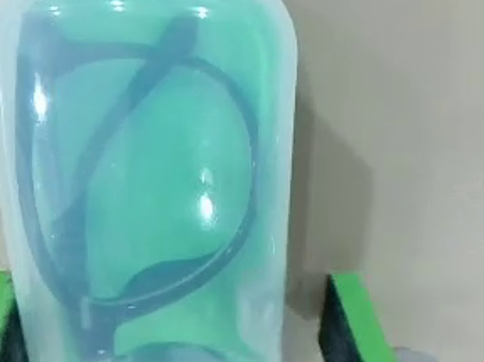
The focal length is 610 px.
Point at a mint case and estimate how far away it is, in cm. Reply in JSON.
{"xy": [142, 211], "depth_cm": 12.1}
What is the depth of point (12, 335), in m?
0.125
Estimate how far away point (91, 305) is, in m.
0.126
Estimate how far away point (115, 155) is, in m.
0.119
